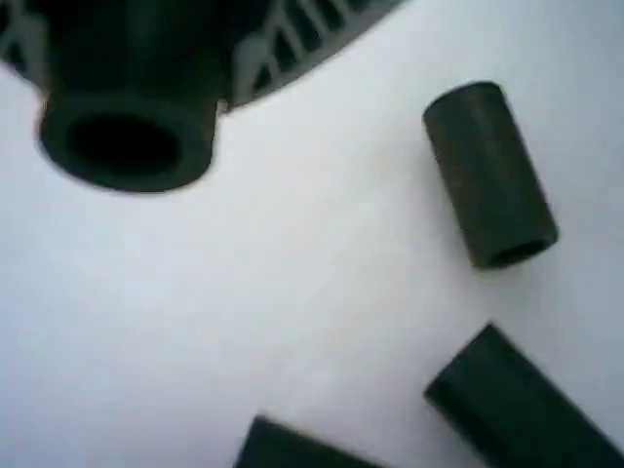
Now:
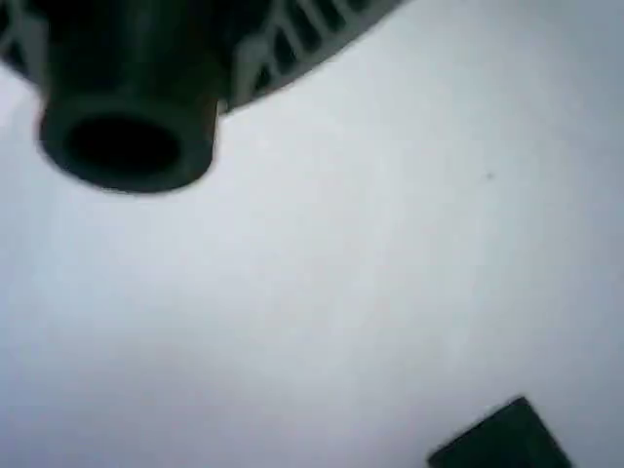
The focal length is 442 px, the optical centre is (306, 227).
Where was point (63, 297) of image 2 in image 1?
[45, 376]
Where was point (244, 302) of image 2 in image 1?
[201, 406]
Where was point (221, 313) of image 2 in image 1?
[179, 411]
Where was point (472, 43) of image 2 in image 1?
[413, 261]
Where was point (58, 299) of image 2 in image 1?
[39, 376]
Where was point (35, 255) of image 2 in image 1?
[32, 338]
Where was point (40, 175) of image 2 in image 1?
[61, 279]
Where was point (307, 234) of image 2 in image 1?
[267, 363]
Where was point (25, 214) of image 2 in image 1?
[36, 304]
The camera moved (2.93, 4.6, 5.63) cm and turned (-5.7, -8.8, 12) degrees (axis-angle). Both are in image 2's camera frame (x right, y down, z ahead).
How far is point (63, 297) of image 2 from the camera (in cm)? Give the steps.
Match in image 1: (45, 376)
Lens distortion: small
With the camera's turn undone = (45, 376) rotated by (5.7, 8.8, -12) degrees = (163, 359)
Shift in x = 163 - 63 = 100 px
Pixels from centre = 163 - 306 = -143 px
Depth = (focal length × move right - pixels from centre × move ahead) / shift = (442 × 2.93 - (-143) × 5.63) / 100 = (1295.06 - (-805.09)) / 100 = 2100.15 / 100 = 21.0 cm
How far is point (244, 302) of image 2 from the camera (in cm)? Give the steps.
Match in image 1: (201, 406)
Lens distortion: small
With the camera's turn undone = (201, 406) rotated by (5.7, 8.8, -12) degrees = (305, 364)
Shift in y = 364 - 302 = 62 px
Pixels from centre = 364 - 227 = 137 px
Depth = (focal length × move down - pixels from centre × move ahead) / shift = (442 × 4.6 - 137 × 5.63) / 62 = (2033.2 - 771.31) / 62 = 1261.89 / 62 = 20.4 cm
